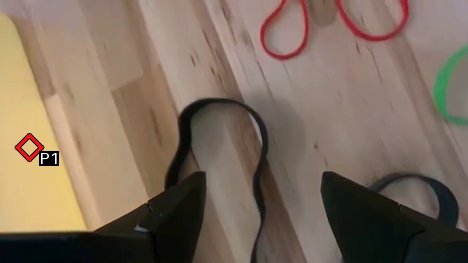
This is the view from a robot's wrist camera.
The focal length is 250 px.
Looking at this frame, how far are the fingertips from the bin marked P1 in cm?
Approx. 19.2 cm.
